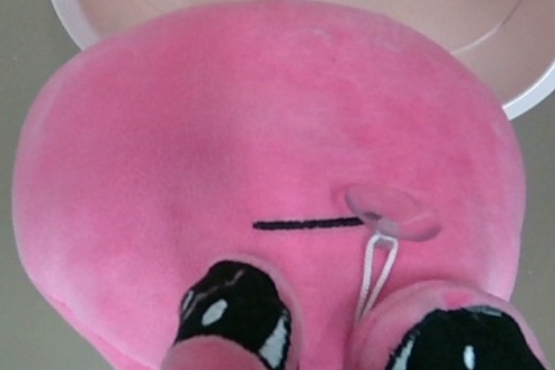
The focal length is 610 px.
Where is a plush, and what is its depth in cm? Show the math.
Location: (270, 190)
Edge pixels: (35, 283), (519, 238)
Size in the image = √((519 - 35)² + (283 - 238)²) = 486 px
True size ≈ 15.7 cm
Distance = focal length · true size / size in the image = 610 · 15.7 / 486 = 19.7 cm
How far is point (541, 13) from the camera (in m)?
0.29
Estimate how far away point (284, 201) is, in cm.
17.9
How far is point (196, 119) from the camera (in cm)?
18.9
